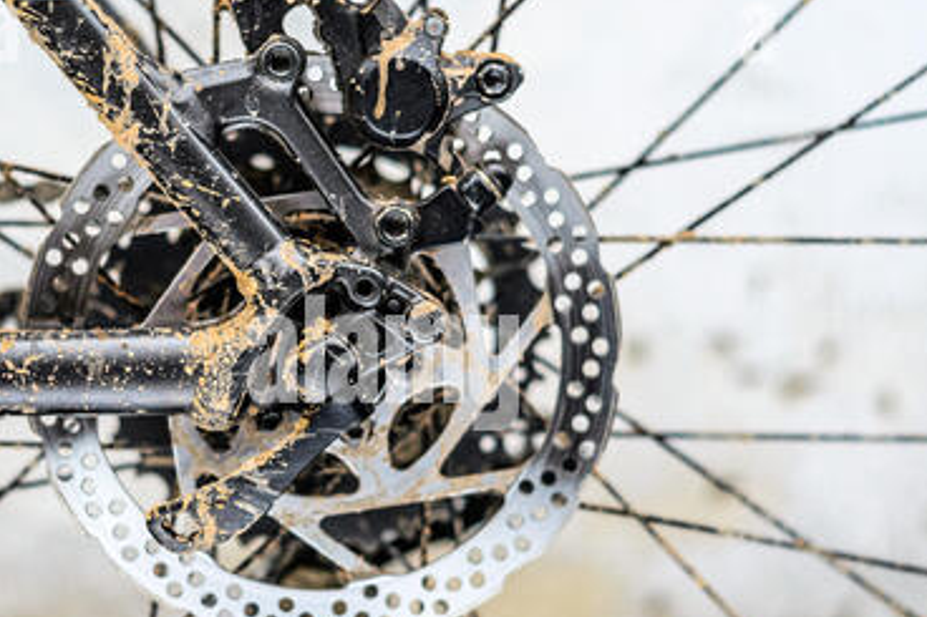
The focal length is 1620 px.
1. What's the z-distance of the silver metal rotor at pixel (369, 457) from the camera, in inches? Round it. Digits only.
16
